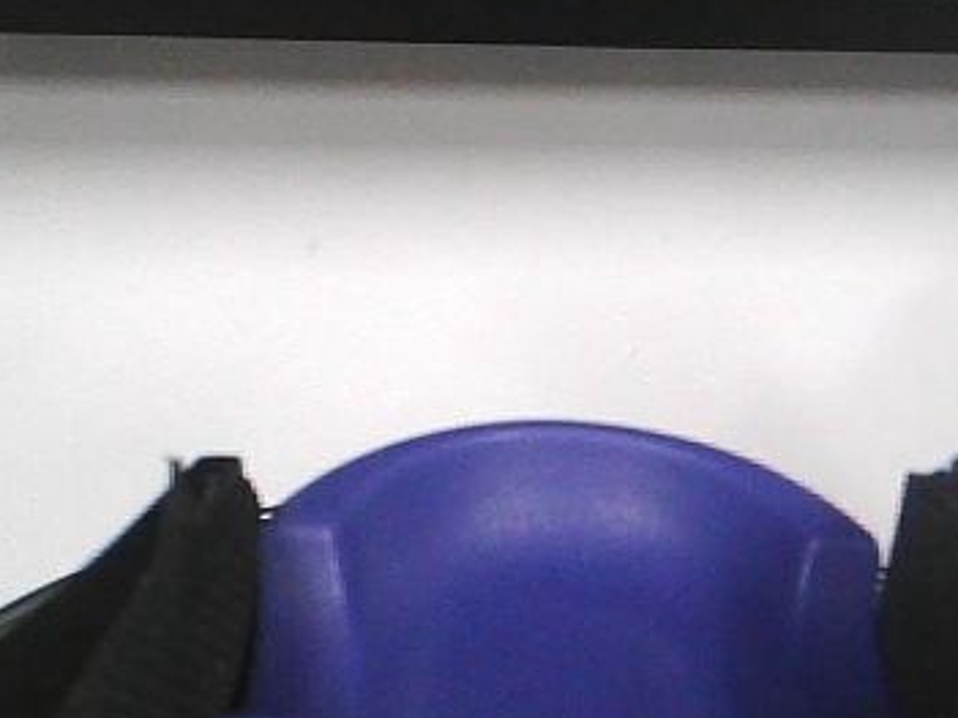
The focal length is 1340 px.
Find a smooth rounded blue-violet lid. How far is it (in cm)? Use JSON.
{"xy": [569, 653], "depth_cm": 11.9}
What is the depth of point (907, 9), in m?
0.357
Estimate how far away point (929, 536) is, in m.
0.104
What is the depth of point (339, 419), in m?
0.428
